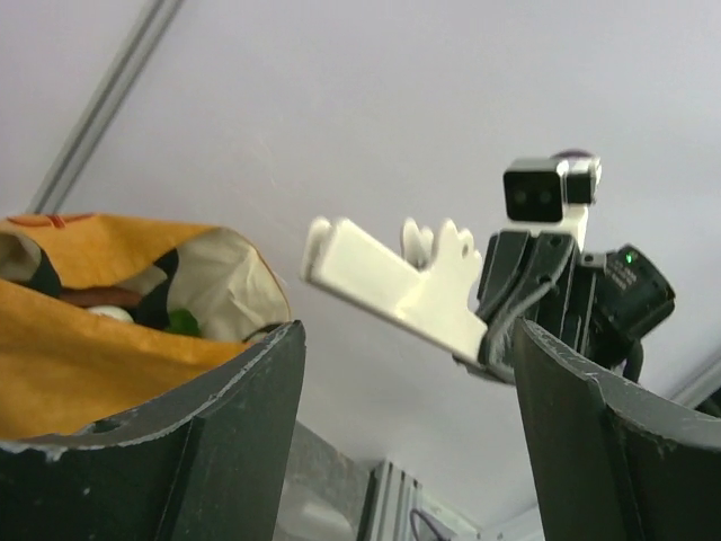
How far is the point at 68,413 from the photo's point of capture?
45.7 cm

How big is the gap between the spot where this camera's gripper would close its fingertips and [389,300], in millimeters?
16

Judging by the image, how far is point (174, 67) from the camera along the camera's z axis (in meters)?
0.759

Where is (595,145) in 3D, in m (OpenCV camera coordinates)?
(0.352, -0.187, 0.693)

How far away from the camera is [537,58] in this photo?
2.209 feet

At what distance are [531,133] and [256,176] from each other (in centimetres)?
42.9

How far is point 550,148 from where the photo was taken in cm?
70.5

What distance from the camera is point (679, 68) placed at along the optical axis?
64.4 centimetres

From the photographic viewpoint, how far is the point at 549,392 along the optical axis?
0.105 meters

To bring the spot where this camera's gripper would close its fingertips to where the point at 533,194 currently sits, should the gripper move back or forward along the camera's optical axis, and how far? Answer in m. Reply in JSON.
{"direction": "forward", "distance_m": 0.182}

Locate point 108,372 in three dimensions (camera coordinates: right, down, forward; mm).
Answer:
(-219, 90, 451)

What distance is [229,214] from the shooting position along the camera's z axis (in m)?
0.814

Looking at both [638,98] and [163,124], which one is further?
[163,124]

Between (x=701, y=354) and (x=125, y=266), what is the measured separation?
0.864 meters

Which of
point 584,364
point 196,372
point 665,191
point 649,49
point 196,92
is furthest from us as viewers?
point 196,92

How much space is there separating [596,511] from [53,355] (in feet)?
1.458

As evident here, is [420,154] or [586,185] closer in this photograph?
[586,185]

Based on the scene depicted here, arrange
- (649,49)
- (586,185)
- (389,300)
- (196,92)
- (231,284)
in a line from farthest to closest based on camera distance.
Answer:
(196,92)
(649,49)
(231,284)
(586,185)
(389,300)

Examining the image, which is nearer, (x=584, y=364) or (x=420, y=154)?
(x=584, y=364)

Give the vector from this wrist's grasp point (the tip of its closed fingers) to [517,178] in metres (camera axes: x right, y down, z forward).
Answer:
(0.096, -0.084, 0.184)

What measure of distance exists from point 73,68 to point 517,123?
622 mm

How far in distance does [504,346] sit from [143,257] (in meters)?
0.440

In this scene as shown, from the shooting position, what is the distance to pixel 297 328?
0.462 ft

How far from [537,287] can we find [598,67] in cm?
54.8

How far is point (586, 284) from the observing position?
0.302 metres

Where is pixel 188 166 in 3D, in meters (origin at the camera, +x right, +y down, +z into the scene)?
(-0.268, -0.165, 0.801)

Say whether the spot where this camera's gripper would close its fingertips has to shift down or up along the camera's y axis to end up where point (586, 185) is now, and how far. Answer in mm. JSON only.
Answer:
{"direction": "up", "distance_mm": 77}
